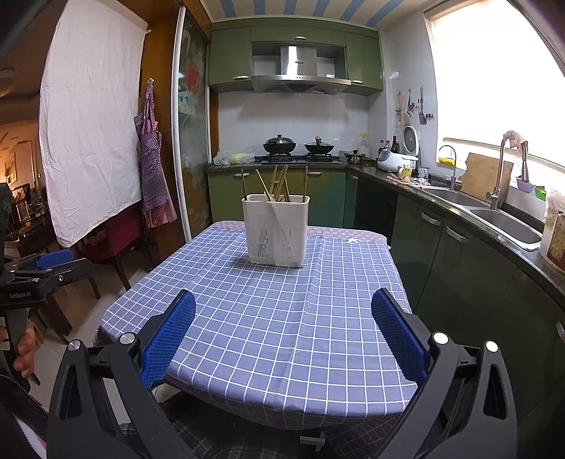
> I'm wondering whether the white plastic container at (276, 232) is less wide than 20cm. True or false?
True.
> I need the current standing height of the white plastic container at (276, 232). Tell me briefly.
It stands 15.5cm high.
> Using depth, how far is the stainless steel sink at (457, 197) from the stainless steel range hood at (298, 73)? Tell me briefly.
Looks like 178.5cm.
